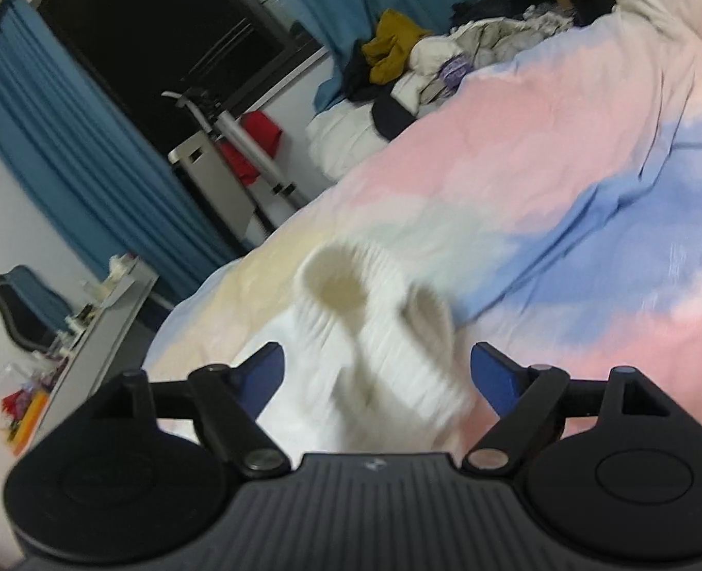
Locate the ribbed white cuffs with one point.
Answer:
(371,329)

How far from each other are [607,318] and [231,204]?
1.22 meters

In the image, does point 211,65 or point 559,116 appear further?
point 211,65

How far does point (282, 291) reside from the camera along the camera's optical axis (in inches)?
22.56

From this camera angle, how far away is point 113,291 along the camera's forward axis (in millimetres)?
1702

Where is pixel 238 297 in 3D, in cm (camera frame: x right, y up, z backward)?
(-20.2, -2.2, -67.1)

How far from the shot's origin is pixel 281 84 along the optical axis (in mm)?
1581

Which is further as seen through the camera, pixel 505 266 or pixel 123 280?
pixel 123 280

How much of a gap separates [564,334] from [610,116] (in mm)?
271

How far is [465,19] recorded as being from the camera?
1.05 m

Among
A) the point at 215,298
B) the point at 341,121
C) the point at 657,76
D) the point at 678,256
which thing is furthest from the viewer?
the point at 341,121

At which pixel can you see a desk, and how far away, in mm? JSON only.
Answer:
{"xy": [106, 337], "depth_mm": 1548}

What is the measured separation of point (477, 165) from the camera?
1.421 ft

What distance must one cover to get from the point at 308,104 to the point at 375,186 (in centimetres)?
129.1

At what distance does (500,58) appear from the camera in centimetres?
90.6

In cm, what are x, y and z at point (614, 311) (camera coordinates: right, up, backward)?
(18.4, -2.1, -22.4)

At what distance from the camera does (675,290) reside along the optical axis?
0.20 meters

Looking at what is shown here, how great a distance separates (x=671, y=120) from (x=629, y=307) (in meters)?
0.24

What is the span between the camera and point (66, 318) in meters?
1.69
